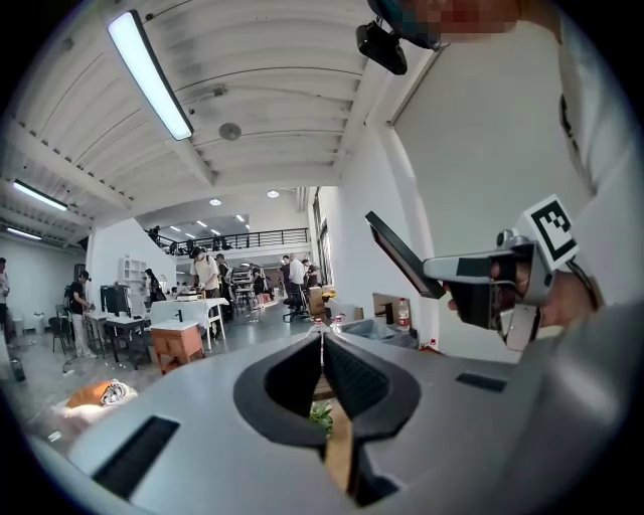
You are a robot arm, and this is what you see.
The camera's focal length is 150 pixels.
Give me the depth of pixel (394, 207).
Around 1118 millimeters
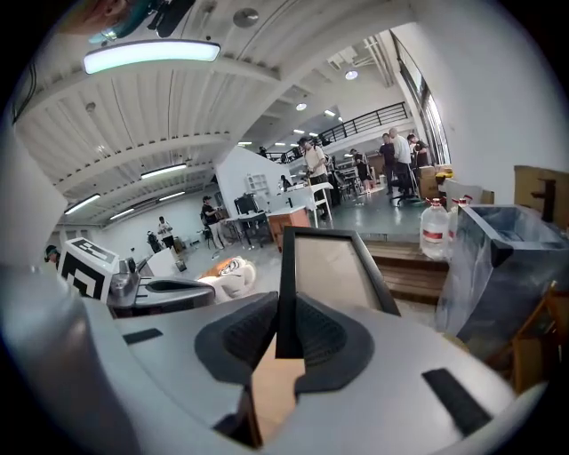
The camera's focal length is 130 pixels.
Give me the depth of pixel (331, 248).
Around 151 millimeters
